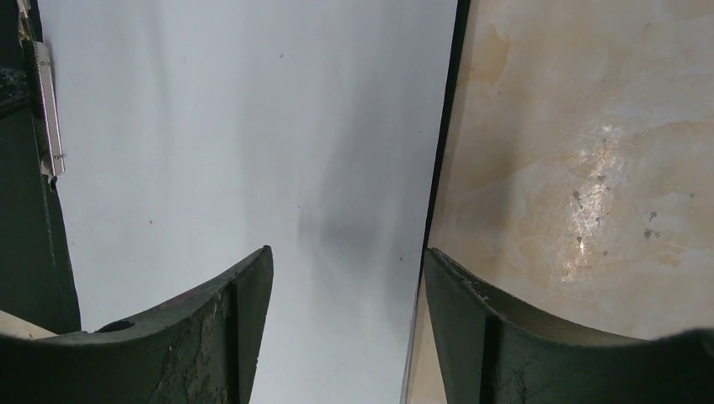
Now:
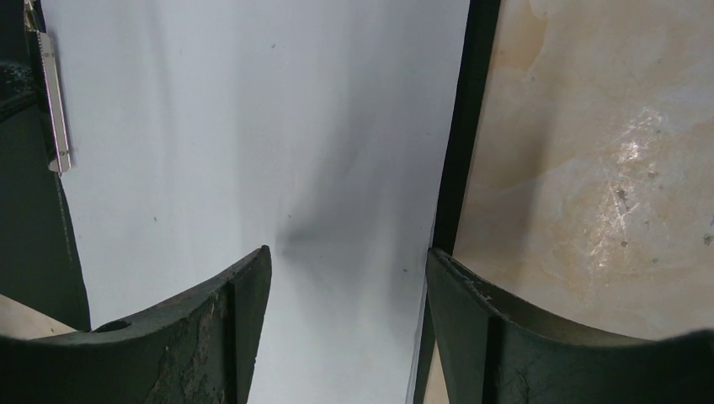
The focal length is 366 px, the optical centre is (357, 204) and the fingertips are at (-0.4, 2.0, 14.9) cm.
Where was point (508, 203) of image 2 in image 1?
[479, 203]
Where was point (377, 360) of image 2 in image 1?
[375, 349]
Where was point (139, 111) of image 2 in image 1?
[138, 115]
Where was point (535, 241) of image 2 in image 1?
[503, 237]
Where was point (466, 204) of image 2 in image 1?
[440, 204]
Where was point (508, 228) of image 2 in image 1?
[480, 226]
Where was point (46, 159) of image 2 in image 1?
[39, 163]
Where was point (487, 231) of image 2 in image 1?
[461, 228]
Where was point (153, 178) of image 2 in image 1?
[152, 179]
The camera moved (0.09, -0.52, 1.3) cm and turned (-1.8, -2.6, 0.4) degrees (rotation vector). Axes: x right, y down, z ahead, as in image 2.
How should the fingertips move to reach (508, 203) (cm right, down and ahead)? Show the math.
Same point in image 1: (479, 203)
Lens distortion: small
Corrected for the turn = (479, 203) rotated by (1.8, 2.6, -0.4) degrees = (498, 190)
Parallax in y = 190 − 203 = -13 px
Pixels from centre = 190 − 204 = -14 px
Depth = (focal length × move down − pixels from centre × move ahead) / parallax = (366 × (-0.52) − (-14) × 1.3) / (-13) = (-190.32 − (-18.2)) / (-13) = -172.12 / (-13) = 13.2 cm
Right of the camera = (x − centre x) × depth / focal length = (508 − 357) × 13.2 / 366 = 5.4 cm
Down from the camera = (y − centre y) × depth / focal length = (203 − 204) × 13.2 / 366 = 0.0 cm
From the fingertips = (right, down, depth) − fingertips = (5.4, 0.0, 13.2) − (-0.4, 2.0, 14.9) = (5.8, -2.0, -1.7) cm
Between the fingers? no
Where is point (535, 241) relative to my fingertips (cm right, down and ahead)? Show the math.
Same point in image 1: (503, 237)
Lens distortion: small
Corrected for the turn = (503, 237) rotated by (1.8, 2.6, -0.4) degrees = (522, 225)
Parallax in y = 225 − 241 = -16 px
Pixels from centre = 225 − 204 = 21 px
Depth = (focal length × move down − pixels from centre × move ahead) / parallax = (366 × (-0.52) − 21 × 1.3) / (-16) = (-190.32 − 27.3) / (-16) = -217.62 / (-16) = 13.6 cm
Right of the camera = (x − centre x) × depth / focal length = (535 − 357) × 13.6 / 366 = 6.6 cm
Down from the camera = (y − centre y) × depth / focal length = (241 − 204) × 13.6 / 366 = 1.4 cm
From the fingertips = (right, down, depth) − fingertips = (6.6, 1.4, 13.6) − (-0.4, 2.0, 14.9) = (7.0, -0.6, -1.3) cm
Between the fingers? no
